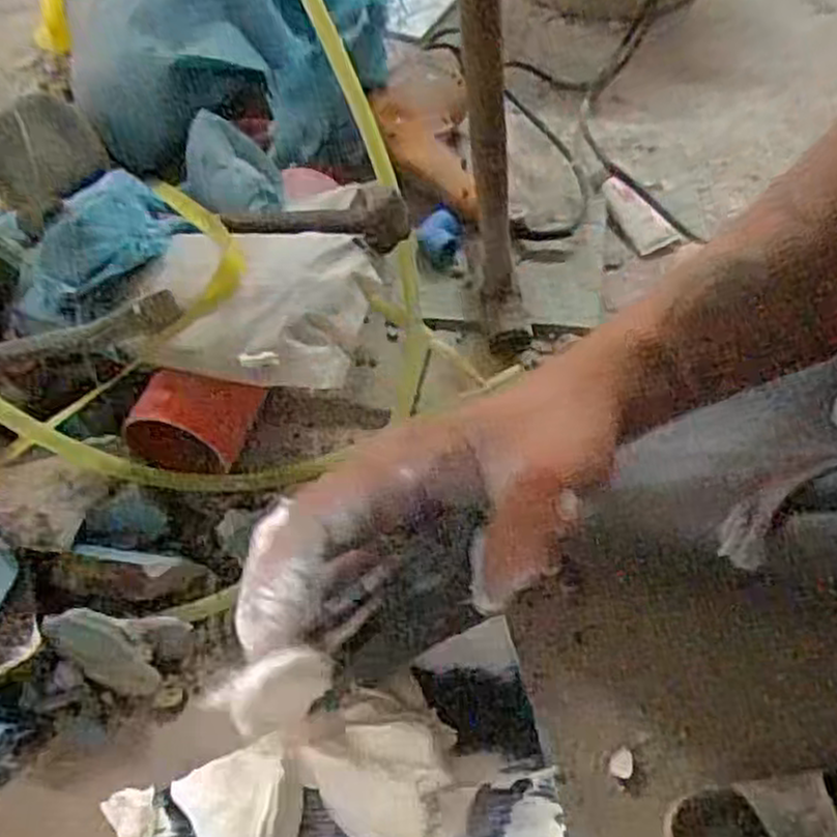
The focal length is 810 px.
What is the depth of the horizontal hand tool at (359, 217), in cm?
58.2
